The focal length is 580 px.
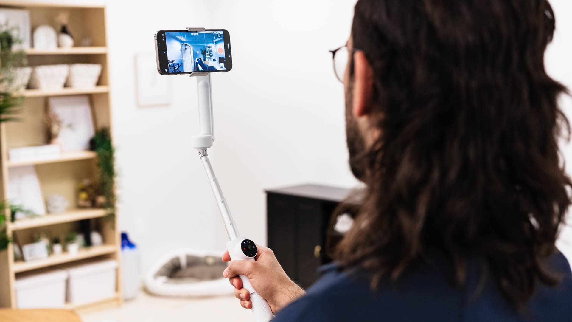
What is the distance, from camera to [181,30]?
1.12 meters

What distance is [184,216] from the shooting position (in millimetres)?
4504

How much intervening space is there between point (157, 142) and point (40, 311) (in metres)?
2.22

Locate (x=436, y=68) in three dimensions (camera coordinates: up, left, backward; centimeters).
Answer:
(10, -16, -62)

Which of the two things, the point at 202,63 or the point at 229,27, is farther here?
the point at 229,27

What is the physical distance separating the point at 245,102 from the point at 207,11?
0.81m

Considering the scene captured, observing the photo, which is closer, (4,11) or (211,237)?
(4,11)

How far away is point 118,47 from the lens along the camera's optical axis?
3.98 m

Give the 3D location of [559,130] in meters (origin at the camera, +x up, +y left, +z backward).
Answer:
(0.04, -0.34, -0.71)

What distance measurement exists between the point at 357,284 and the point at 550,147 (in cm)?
29

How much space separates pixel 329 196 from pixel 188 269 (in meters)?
1.39

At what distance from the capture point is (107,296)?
370 centimetres

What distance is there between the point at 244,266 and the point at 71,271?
2.77 m

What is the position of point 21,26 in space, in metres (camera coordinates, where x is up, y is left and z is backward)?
(0.78, 1.53, -3.34)

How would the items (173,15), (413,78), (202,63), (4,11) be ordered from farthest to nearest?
1. (173,15)
2. (4,11)
3. (202,63)
4. (413,78)

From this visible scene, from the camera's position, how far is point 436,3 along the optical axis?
2.03 feet

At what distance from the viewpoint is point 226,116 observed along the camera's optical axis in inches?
173

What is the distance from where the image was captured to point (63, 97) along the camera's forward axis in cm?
358

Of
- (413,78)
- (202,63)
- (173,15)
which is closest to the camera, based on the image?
(413,78)

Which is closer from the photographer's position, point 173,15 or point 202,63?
point 202,63

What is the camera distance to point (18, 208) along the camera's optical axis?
3180mm

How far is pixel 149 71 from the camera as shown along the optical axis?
13.5 feet

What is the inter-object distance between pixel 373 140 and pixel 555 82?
0.22 m
